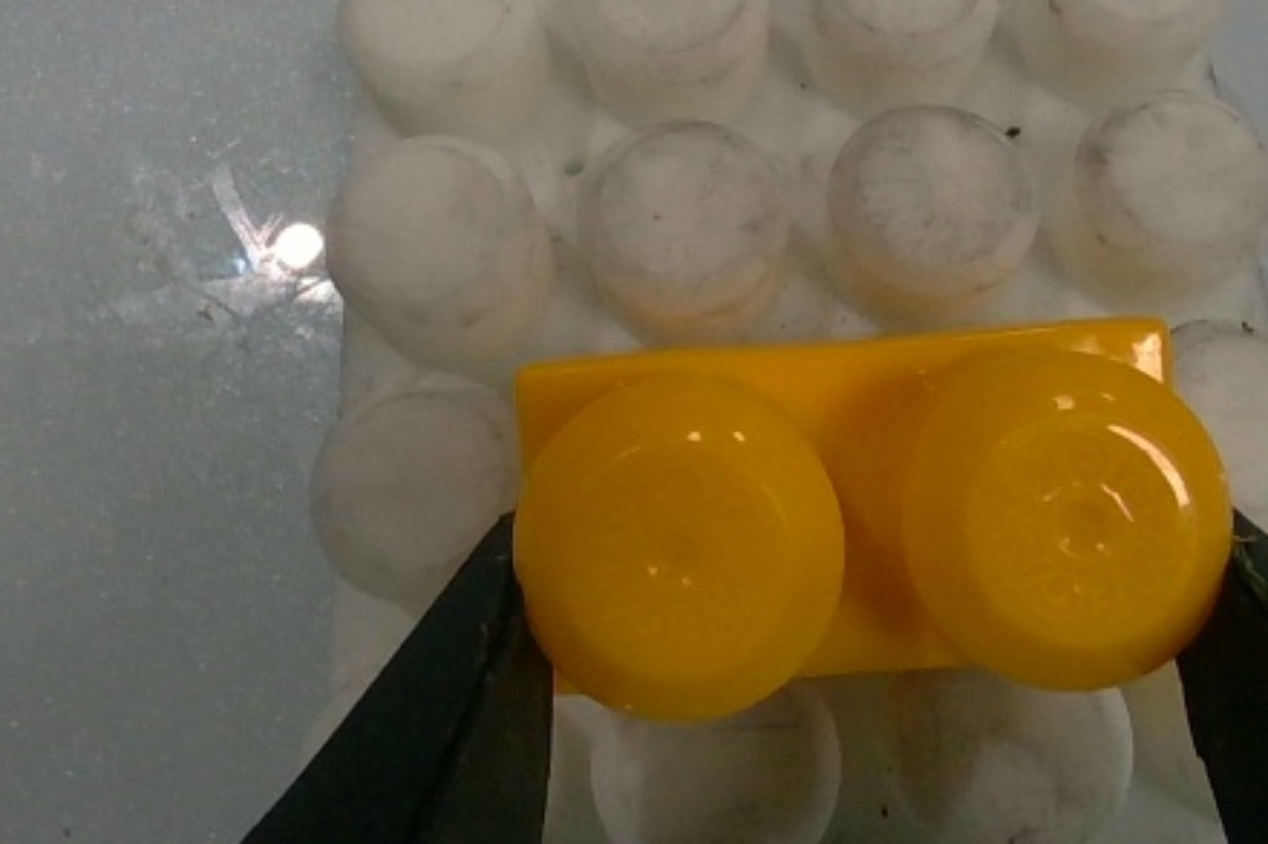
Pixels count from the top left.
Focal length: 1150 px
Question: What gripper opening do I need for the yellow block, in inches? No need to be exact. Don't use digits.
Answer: one inch

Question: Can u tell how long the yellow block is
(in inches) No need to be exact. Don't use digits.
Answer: two inches

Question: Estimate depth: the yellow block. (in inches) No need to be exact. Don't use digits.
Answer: three inches

